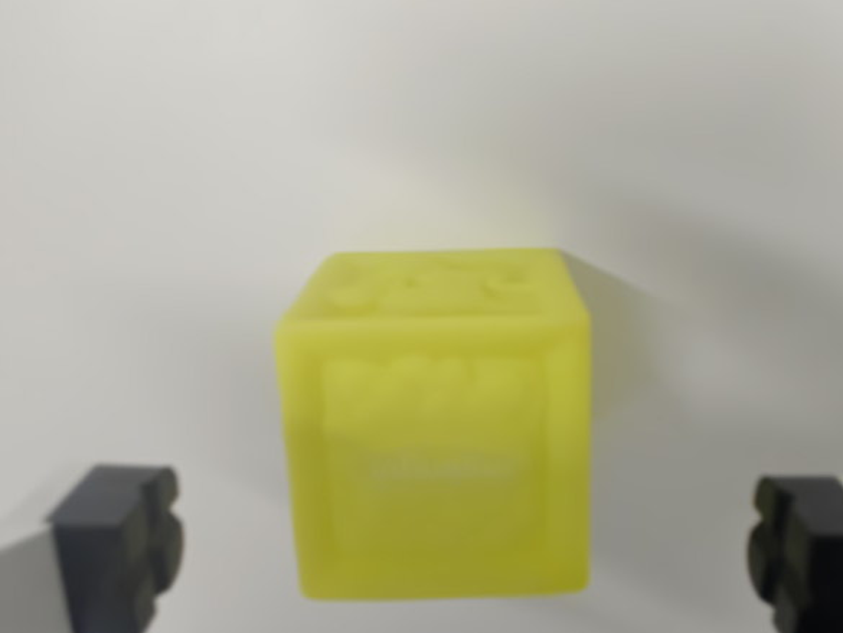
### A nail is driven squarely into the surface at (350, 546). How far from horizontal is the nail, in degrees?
82

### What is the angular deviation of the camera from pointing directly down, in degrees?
18

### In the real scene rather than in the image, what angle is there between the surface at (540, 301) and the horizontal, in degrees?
89

